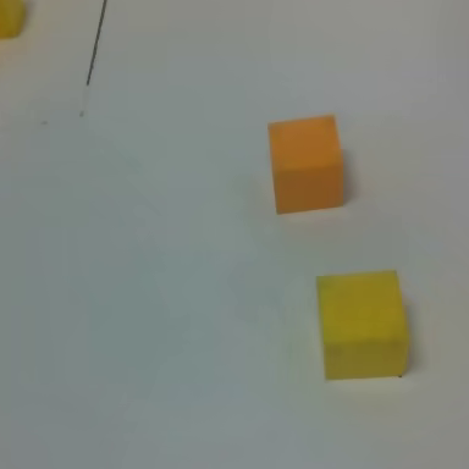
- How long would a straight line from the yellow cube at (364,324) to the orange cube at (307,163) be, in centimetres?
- 11.5 centimetres
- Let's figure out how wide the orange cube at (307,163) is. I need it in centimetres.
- 4.0 centimetres
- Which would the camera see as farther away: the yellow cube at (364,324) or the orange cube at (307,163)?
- The orange cube
